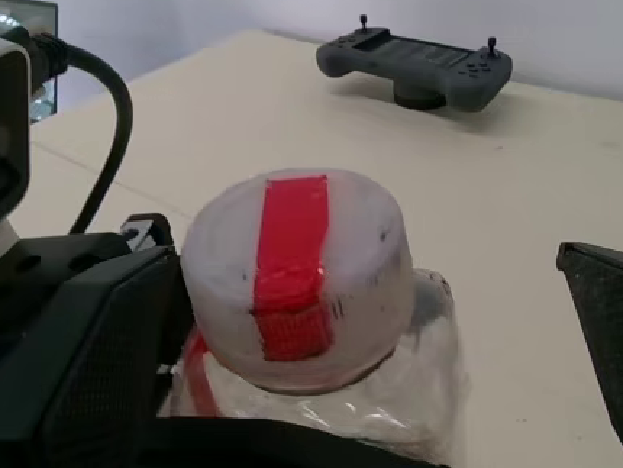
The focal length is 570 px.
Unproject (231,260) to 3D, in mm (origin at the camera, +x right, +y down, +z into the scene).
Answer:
(-13, 4, 93)

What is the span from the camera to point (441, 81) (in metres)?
0.574

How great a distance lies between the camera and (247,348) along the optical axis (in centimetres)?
9.3

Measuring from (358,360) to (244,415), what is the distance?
25 millimetres

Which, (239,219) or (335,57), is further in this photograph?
(335,57)

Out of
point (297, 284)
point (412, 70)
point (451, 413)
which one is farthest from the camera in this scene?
point (412, 70)

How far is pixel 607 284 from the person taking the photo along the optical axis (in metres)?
0.088

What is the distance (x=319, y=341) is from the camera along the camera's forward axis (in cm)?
9.0

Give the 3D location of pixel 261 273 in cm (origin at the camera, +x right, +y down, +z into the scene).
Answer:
(-0.8, 0.6, 8.8)

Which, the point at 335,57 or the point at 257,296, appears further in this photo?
the point at 335,57

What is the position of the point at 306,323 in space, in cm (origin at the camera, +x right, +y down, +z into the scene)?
(-0.1, 1.4, 8.7)

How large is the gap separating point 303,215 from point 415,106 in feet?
1.876

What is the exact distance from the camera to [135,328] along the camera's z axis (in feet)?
0.265

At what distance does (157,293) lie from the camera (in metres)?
0.085

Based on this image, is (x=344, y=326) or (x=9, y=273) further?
(x=9, y=273)

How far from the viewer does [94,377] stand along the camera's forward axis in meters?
0.069

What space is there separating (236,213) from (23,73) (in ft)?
0.176

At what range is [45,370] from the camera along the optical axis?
6.4 centimetres

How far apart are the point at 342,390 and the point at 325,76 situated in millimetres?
672

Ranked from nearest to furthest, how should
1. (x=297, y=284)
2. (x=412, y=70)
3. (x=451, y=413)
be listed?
(x=297, y=284) < (x=451, y=413) < (x=412, y=70)

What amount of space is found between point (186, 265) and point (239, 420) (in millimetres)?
29

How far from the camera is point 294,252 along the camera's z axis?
0.292 feet
